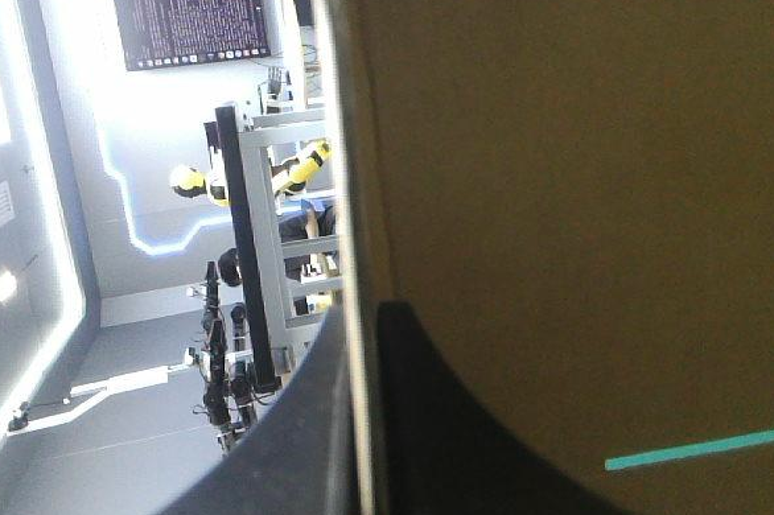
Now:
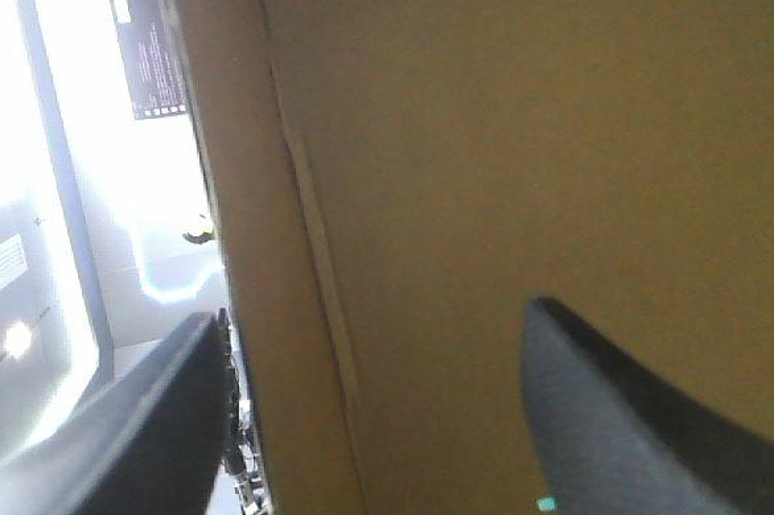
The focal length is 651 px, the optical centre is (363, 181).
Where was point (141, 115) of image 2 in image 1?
[134, 66]
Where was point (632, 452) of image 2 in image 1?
on the gripper
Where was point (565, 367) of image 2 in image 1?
on the gripper
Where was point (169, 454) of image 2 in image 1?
on the gripper
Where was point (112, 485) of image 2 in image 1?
on the gripper
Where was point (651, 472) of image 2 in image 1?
on the gripper
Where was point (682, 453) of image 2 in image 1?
on the gripper
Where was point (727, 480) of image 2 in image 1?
on the gripper
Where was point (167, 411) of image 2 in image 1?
on the gripper
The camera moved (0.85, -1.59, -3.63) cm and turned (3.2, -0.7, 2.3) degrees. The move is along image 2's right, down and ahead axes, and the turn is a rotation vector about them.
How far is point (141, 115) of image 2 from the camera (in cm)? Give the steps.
Match in image 1: (134, 66)
Lens distortion: small
Without the rotation = (134, 66) rotated by (-3.2, 0.7, -2.3) degrees = (141, 113)
Disparity in y = 113 - 115 = -2 px, too small to triangulate
Estimated depth ~ 417.8 cm
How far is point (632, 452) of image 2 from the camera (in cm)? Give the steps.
Match in image 1: it moves with the camera, so can't triangulate
Estimated depth ~ 7.5 cm
